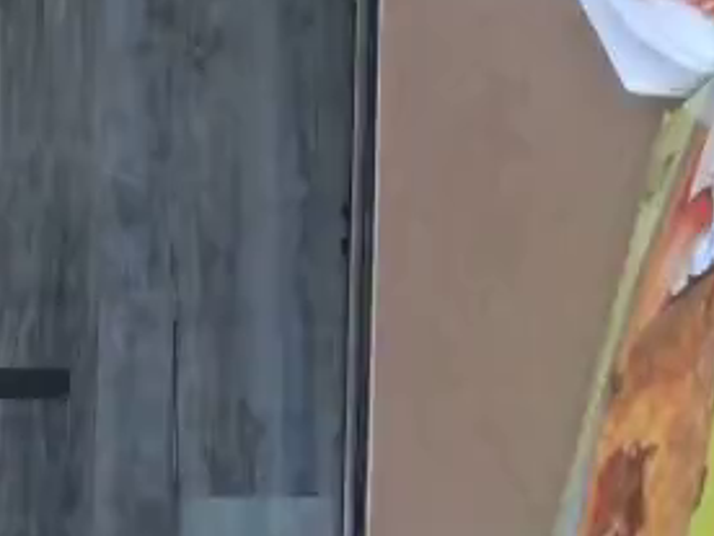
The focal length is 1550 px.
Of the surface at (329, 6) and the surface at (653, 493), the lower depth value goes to the surface at (653, 493).
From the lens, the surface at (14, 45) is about 101.6 centimetres away.
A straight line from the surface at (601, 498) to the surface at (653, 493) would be 2.4 centimetres long.
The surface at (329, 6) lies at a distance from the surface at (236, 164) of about 12.0 centimetres.
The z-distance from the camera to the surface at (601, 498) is 22.9 centimetres.
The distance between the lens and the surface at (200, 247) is 99.6 centimetres.
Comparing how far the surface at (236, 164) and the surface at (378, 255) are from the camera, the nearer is the surface at (378, 255).
